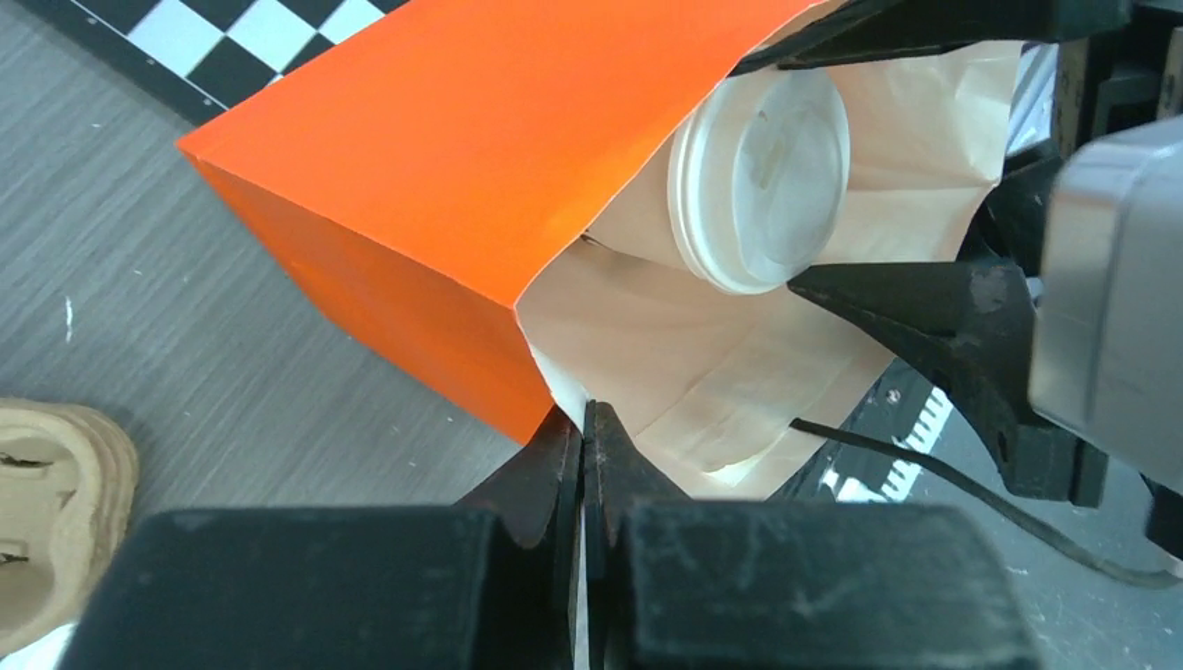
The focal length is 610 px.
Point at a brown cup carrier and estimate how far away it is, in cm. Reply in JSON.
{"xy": [67, 452], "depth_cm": 28.5}
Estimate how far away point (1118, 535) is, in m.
0.498
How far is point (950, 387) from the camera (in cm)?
17.7
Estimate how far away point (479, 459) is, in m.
0.379
